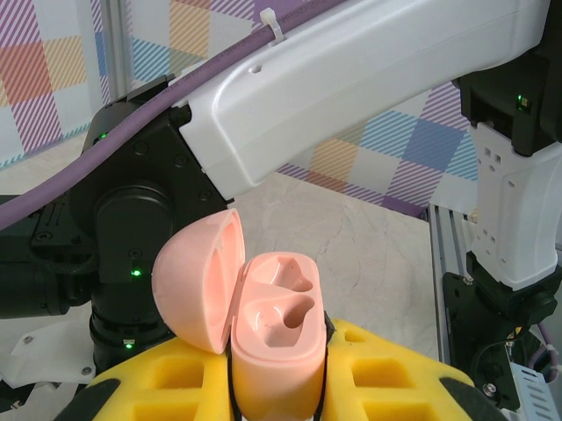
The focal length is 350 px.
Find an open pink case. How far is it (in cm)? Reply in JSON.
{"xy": [274, 328], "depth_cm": 7.7}
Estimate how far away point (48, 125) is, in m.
0.657
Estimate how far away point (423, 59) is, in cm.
16.4
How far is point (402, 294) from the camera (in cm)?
49.8
